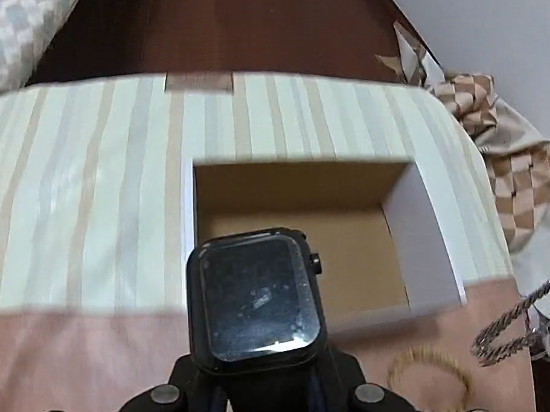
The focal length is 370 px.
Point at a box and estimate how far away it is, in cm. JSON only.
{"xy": [366, 215], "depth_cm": 31.8}
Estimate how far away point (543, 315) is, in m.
0.56
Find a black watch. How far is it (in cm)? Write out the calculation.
Pixel: (255, 316)
Edges: (190, 353), (326, 341)
Size in the image = √((326 − 190)² + (353 − 341)²) = 137 px
True size ≈ 3.4 cm
Distance = focal length × true size / size in the image = 370 × 3.4 / 137 = 9.2 cm
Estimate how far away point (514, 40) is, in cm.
73.1
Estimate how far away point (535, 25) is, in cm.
64.3
